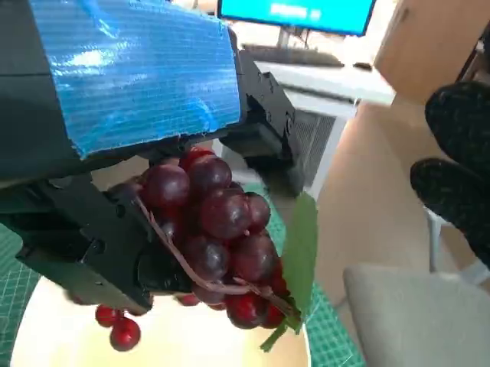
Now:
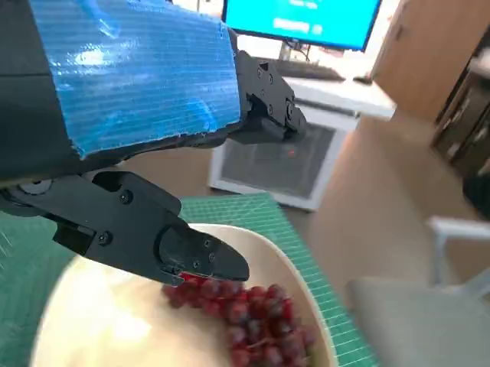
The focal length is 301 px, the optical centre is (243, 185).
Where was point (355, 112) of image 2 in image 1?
[355, 99]
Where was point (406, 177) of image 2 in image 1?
[409, 165]
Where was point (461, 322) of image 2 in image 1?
[455, 309]
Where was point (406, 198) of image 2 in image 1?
[408, 186]
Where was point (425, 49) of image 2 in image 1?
[430, 33]
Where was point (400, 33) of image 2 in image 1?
[406, 14]
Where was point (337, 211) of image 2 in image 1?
[337, 199]
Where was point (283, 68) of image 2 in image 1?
[281, 56]
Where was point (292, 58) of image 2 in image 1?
[290, 45]
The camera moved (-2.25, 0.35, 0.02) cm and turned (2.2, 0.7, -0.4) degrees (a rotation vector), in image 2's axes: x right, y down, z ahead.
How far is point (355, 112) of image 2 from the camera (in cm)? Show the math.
Same point in image 1: (355, 99)
Lens distortion: small
With the camera's turn undone = (355, 99) rotated by (-2.2, -0.7, 0.4) degrees = (350, 112)
Disparity in x = 350 − 355 = -5 px, too small to triangulate
Estimated depth ≈ 120.4 cm
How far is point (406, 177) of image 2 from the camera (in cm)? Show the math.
Same point in image 1: (409, 165)
Lens distortion: small
With the camera's turn undone = (409, 165) rotated by (-2.2, -0.7, 0.4) degrees = (404, 178)
Disparity in x = 404 − 406 = -2 px, too small to triangulate
Estimated depth ≈ 247.2 cm
